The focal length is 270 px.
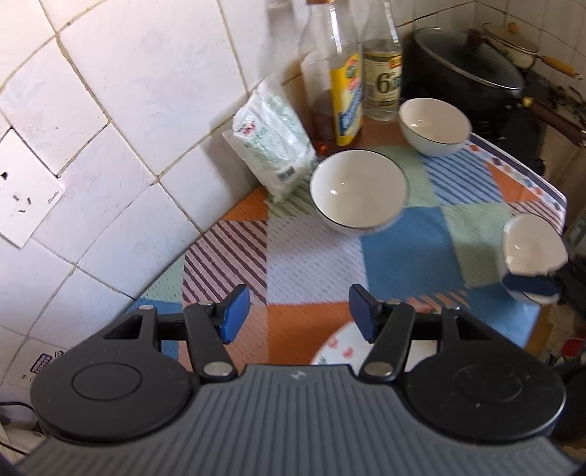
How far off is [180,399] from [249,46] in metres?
0.334

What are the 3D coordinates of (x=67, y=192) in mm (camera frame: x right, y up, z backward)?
(-233, 35, -205)

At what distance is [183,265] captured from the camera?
0.367m

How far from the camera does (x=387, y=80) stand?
384 millimetres

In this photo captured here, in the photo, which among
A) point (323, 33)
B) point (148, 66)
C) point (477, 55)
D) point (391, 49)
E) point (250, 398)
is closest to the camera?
point (250, 398)

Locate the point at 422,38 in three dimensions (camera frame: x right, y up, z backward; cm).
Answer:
(25.5, 38.2, -41.9)

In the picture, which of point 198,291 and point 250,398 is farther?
point 198,291

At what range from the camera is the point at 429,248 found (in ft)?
1.076

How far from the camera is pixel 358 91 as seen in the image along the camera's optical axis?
35.5cm

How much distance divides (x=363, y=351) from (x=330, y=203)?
7.21 inches

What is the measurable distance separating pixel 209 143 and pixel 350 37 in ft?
0.939

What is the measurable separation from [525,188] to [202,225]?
536 mm

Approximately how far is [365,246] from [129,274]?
12.76 inches

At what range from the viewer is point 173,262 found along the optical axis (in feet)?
1.256

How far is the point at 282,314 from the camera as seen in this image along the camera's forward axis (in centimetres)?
31.8

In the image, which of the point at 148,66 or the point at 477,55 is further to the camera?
the point at 477,55

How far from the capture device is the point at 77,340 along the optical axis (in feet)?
0.966

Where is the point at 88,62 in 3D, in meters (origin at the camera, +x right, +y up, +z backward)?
(-0.181, 0.143, -0.153)

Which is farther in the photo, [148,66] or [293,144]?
[293,144]

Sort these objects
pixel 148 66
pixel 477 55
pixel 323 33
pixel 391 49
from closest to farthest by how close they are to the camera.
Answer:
pixel 148 66
pixel 323 33
pixel 391 49
pixel 477 55

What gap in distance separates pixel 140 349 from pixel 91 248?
28.2cm

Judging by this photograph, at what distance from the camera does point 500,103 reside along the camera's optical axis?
1.219 ft

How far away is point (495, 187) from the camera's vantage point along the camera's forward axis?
1.168 feet
